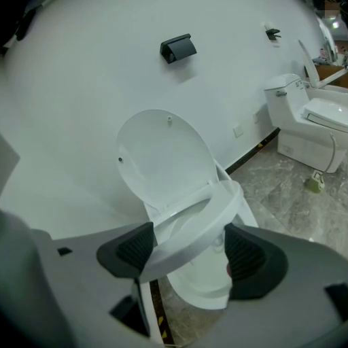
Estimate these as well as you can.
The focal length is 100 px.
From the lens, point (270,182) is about twenty-four inches away.
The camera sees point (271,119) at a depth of twenty-one inches.
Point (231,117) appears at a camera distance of twenty-five inches.
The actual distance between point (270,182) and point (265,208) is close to nine inches.
